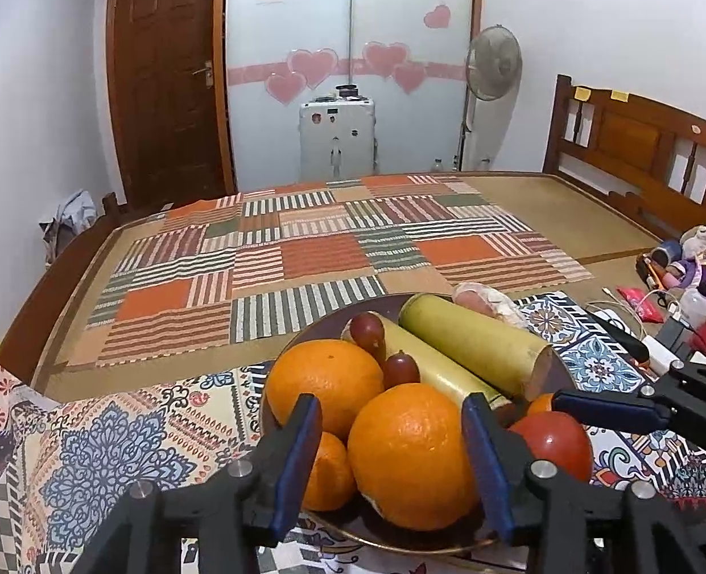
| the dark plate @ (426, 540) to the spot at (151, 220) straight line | 126.0 cm |
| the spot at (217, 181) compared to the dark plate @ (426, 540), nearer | the dark plate @ (426, 540) |
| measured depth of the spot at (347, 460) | 13.3 cm |
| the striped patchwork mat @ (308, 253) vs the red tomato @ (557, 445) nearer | the red tomato |
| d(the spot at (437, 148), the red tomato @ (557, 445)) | 226.1 cm |
